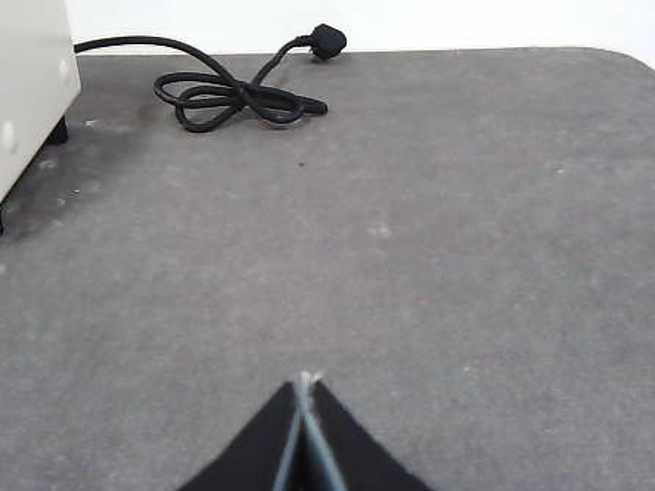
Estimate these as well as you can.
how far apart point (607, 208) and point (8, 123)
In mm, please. 381 millimetres
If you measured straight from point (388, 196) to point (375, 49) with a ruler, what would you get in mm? 345 millimetres
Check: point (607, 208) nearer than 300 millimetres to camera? no
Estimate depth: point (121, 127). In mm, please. 552 millimetres
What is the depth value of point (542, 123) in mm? 579 millimetres
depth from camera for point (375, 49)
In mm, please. 751 millimetres
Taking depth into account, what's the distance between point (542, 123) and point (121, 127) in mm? 355 millimetres
